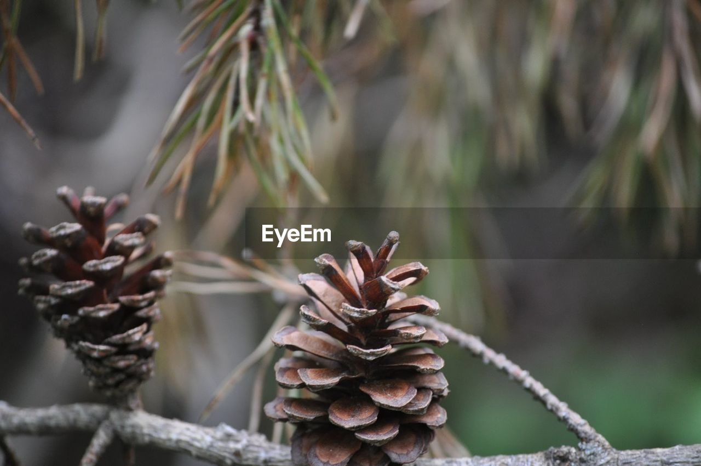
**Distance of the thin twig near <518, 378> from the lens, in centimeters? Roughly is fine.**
19 centimeters.

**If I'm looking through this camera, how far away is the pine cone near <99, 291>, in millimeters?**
189 millimeters.

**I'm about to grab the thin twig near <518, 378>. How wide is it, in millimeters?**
3 millimeters.

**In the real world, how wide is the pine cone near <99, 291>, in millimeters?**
33 millimeters.

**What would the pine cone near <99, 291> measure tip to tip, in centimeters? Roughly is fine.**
5 centimeters.

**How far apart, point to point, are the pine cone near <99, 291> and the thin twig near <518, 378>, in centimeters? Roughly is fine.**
11 centimeters.

